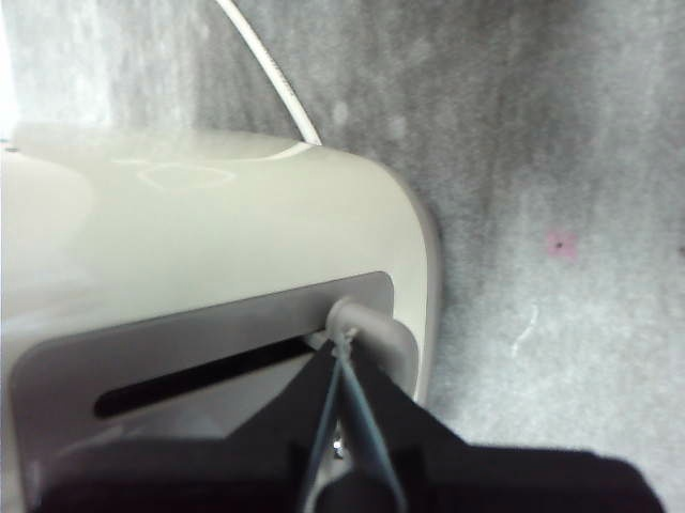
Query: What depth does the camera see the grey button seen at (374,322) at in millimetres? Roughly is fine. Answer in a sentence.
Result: Judging by eye, the grey button seen at (374,322) is 133 millimeters from the camera.
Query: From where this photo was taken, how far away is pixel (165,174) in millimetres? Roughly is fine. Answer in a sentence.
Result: Judging by eye, pixel (165,174) is 129 millimeters from the camera.
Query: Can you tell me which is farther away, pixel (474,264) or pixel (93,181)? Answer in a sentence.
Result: Of pixel (474,264) and pixel (93,181), the one sitting further away is pixel (474,264).
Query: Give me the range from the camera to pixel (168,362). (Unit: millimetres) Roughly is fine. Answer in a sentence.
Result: Pixel (168,362) appears at a camera distance of 109 millimeters.
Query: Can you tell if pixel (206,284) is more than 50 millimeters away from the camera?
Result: Yep
